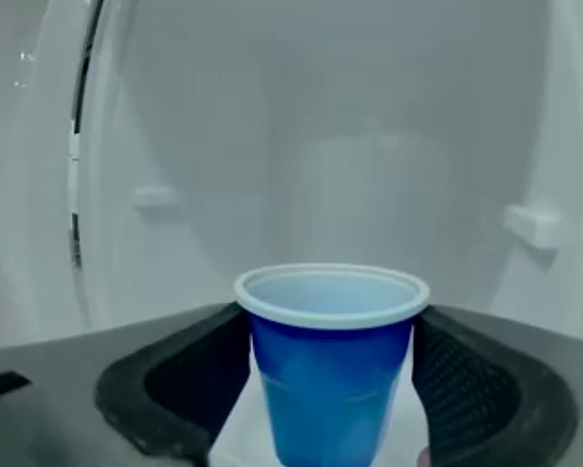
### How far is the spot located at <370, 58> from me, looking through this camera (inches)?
8 in

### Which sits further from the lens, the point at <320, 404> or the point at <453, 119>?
The point at <453, 119>

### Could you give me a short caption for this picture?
Blue cup between dark gripper jaws

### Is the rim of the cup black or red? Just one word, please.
White

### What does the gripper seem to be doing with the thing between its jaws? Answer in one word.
Grasping

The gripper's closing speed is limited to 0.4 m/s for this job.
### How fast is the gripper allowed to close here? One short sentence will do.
The gripper may close at up to 0.4 m/s.

